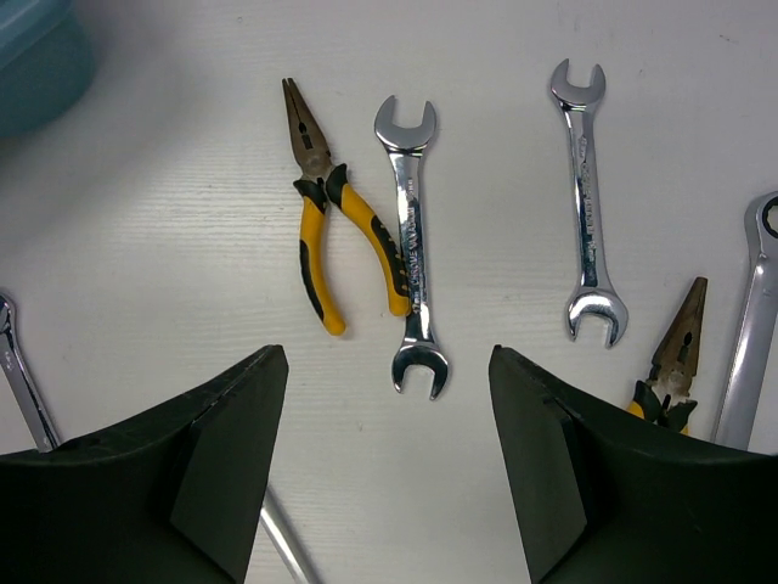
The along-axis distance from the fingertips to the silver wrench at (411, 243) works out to 12.6 centimeters.
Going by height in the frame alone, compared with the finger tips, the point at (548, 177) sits higher.
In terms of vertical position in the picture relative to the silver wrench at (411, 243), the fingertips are further down.
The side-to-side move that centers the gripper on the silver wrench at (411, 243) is 1.5 centimeters to the right.
